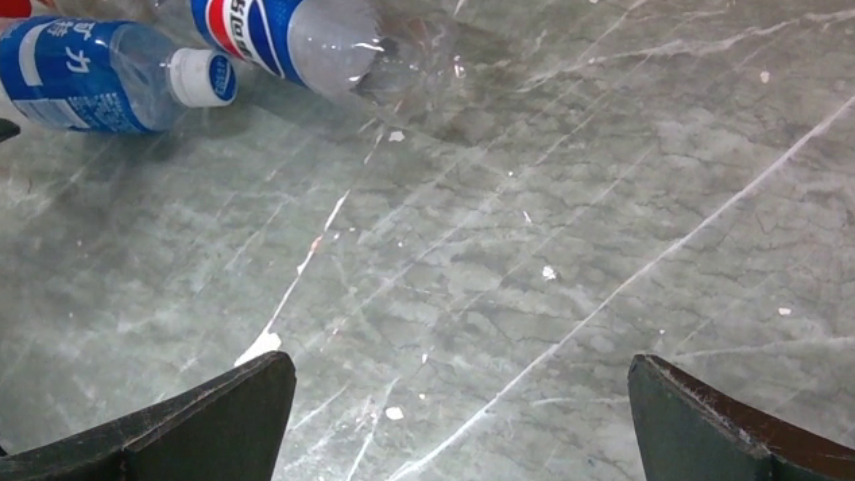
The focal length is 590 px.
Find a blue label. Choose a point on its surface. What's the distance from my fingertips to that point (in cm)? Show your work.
Where the fingertips would meet: pixel (461, 367), depth ≈ 14.9 cm
Blue label: pixel (62, 84), depth ≈ 31.0 cm
Forward = object depth − fingertip depth = 31.0 − 14.9 = 16.1 cm
Right of the fingertips ≈ -22.0 cm
Down from the fingertips ≈ -13.1 cm
Distance = √(forward² + right² + down²) = √(16.1² + (-22.0)² + (-13.1)²) = 30.2 cm
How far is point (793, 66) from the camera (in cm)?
25.9
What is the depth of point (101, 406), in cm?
31.5
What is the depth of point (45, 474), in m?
0.071
